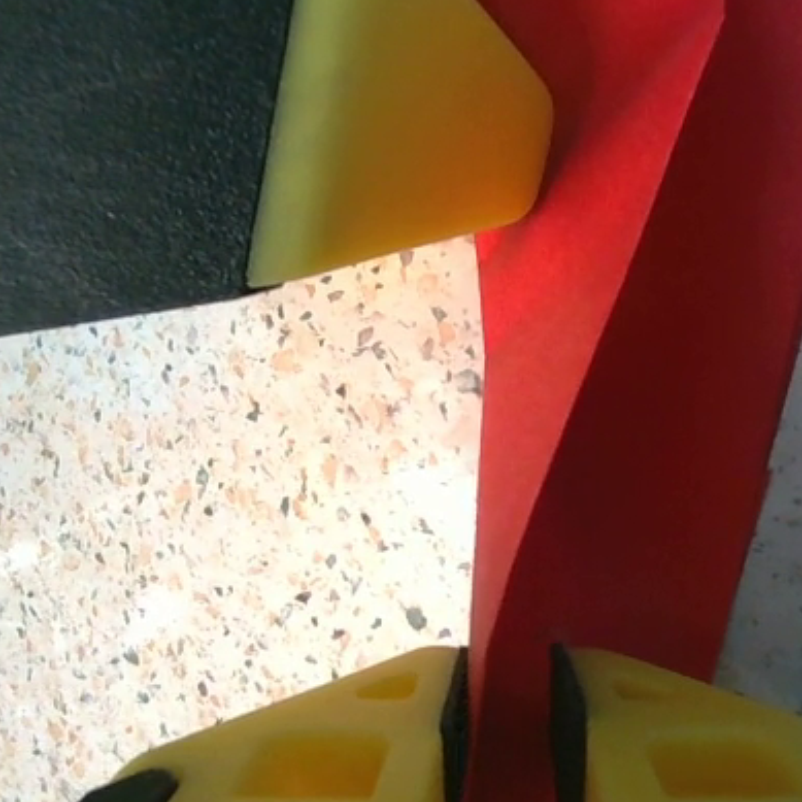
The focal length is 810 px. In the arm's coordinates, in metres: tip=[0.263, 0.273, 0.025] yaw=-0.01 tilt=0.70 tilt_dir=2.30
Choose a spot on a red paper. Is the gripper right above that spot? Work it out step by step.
Red paper: pixel (646, 306)
Going straight down, the gripper lands at: (538, 671)
Offset right in the image ≈ 0.013 m
Offset up in the image ≈ 0.044 m
Image right, in the arm's axes = (cos(yaw), sin(yaw)) = (cos(-0.01), sin(-0.01)) = (1.000, -0.010)
Image up, in the arm's axes = (-sin(yaw), cos(yaw)) = (0.010, 1.000)
Move = offset right × image right + offset up × image up = 0.013 × (1.000, -0.010) + 0.044 × (0.010, 1.000) = (0.013, 0.044) m
New position = tip + move = (0.263, 0.273) + (0.013, 0.044) = (0.276, 0.317) m
Length of the move = √(0.013² + 0.044²) = 0.046 m
Lined up (within 0.02 m)? 0.046 ≥ 0.02, so no
